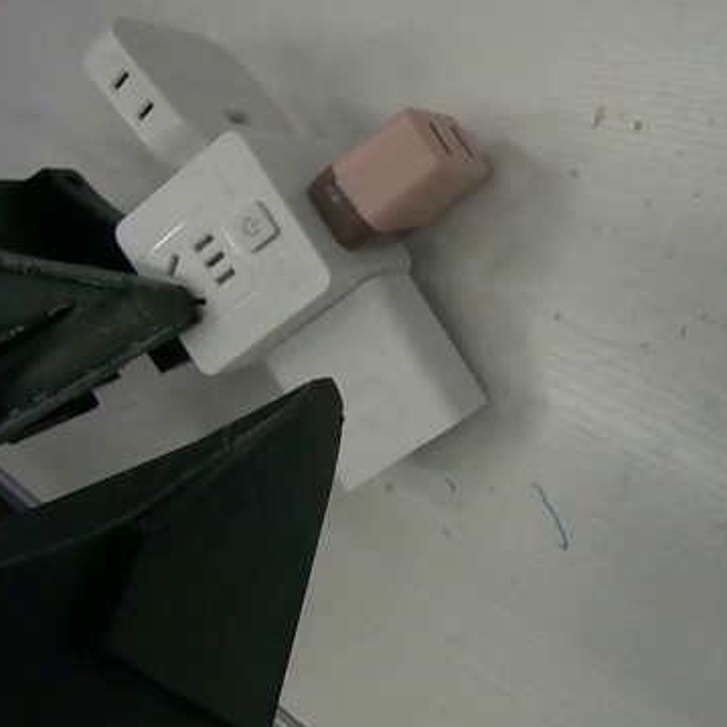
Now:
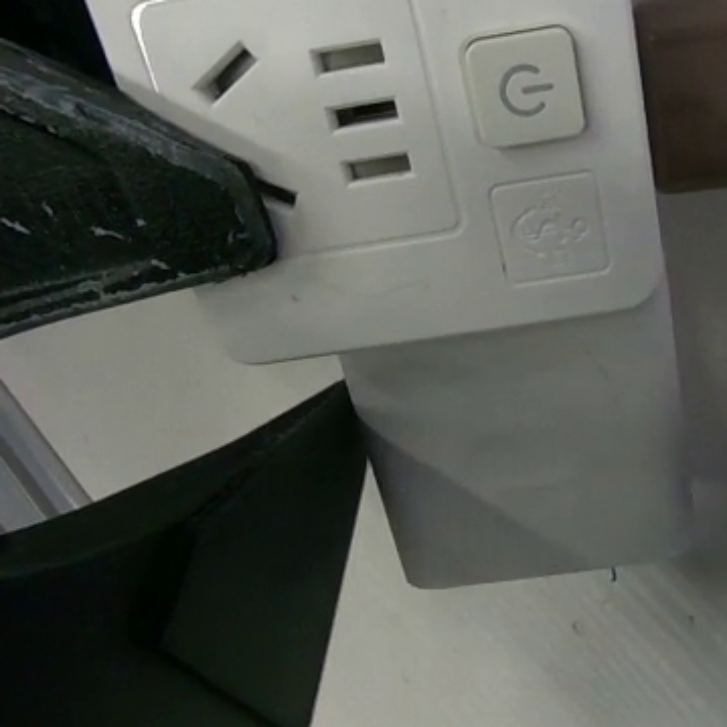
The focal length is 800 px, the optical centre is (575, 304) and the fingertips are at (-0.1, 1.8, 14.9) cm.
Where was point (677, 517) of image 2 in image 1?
[447, 399]
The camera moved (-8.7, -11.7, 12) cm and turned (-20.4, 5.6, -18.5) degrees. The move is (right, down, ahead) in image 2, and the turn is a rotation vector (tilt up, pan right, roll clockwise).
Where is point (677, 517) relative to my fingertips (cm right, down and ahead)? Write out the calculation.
Match in image 1: (447, 399)
Lens distortion: small
With the camera's turn undone = (447, 399) rotated by (20.4, -5.6, 18.5) degrees = (383, 52)
Disparity in y = 52 - 517 = -465 px
Pixels from centre = 52 - 304 = -252 px
Depth = (focal length · move down - pixels from centre · move ahead) / disparity = (800 · (-11.7) - (-252) · 12) / (-465) = (-9360 - (-3024)) / (-465) = -6336 / (-465) = 13.6 cm
Right of the camera = (x - centre x) · depth / focal length = (677 - 575) · 13.6 / 800 = 1.7 cm
Down from the camera = (y - centre y) · depth / focal length = (517 - 304) · 13.6 / 800 = 3.6 cm
Offset = (right, down, depth) - fingertips = (1.7, 3.6, 13.6) - (-0.1, 1.8, 14.9) = (1.8, 1.8, -1.3) cm
Between the fingers? yes
